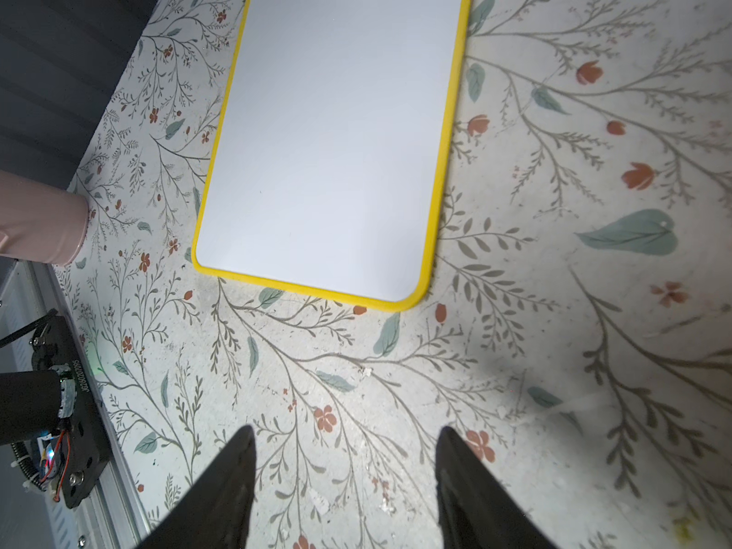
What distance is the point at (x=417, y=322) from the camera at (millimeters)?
176 mm
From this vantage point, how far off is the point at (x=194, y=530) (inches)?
2.5 in
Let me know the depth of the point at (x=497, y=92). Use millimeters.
177 mm
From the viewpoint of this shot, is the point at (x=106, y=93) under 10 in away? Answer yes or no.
no
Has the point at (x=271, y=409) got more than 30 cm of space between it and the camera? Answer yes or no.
no
